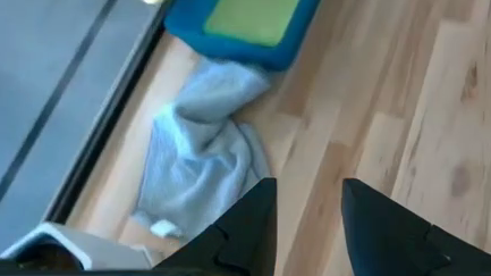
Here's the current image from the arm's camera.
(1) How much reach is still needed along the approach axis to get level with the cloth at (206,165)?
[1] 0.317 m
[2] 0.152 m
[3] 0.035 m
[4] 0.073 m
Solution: 1
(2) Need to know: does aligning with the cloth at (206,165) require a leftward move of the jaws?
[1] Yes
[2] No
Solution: 1
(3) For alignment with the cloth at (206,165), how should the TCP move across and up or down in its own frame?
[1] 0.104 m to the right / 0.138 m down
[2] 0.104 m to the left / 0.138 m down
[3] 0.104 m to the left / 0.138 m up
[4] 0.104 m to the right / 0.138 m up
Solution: 2
